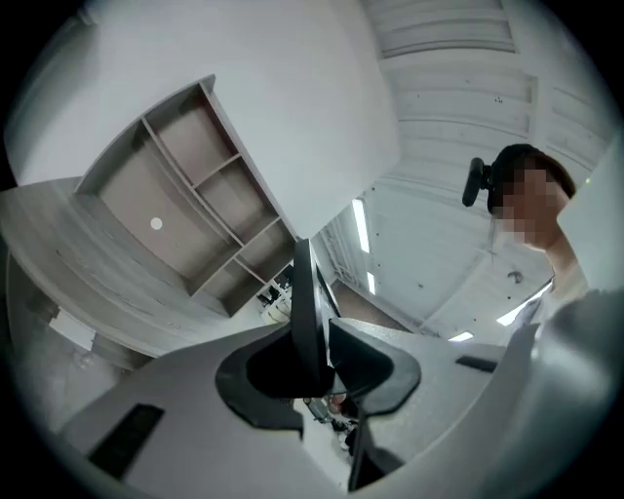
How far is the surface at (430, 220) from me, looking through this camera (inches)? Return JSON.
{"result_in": 63.7}
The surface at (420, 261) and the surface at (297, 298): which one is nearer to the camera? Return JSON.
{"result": "surface at (297, 298)"}
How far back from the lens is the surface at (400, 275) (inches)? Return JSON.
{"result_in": 102.4}
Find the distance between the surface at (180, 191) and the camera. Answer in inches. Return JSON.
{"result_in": 17.0}
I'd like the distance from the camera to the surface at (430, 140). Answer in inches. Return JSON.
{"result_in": 43.6}
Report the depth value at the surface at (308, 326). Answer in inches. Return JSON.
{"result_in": 3.7}
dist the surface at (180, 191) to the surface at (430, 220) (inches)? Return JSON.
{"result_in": 93.1}
